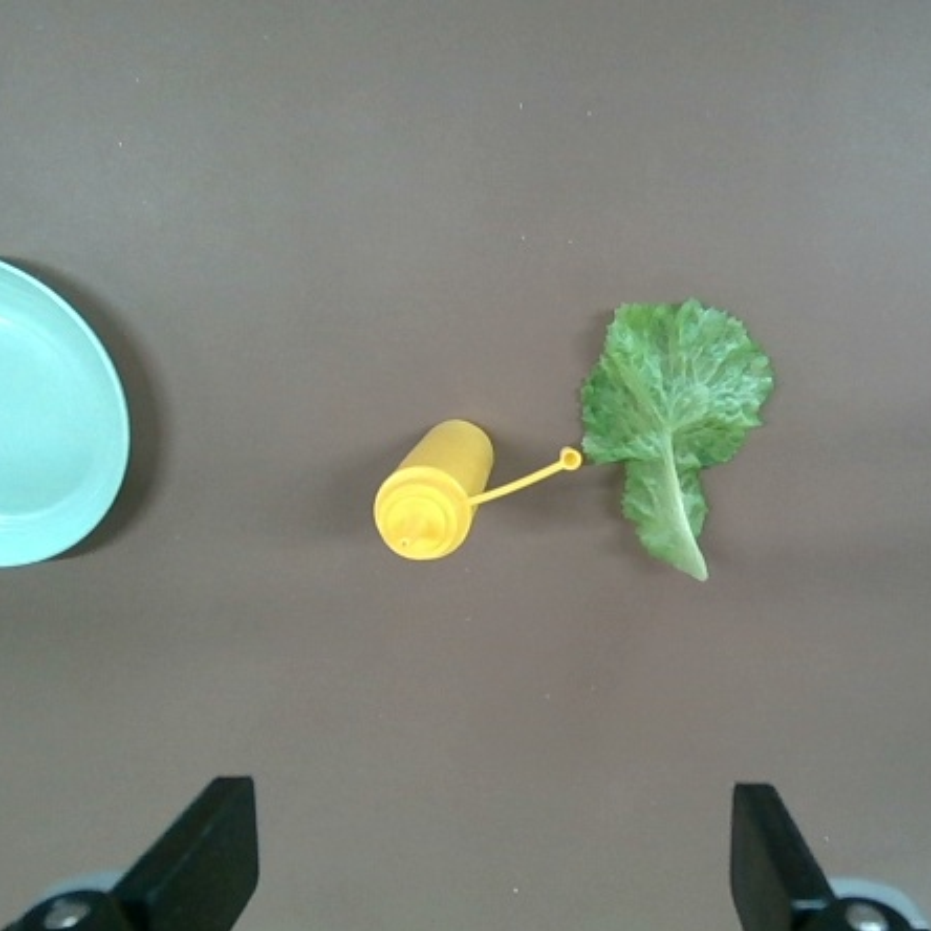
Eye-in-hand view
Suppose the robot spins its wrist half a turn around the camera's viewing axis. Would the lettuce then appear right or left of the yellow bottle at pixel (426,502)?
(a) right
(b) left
b
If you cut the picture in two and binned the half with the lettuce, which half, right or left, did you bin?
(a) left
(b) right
b
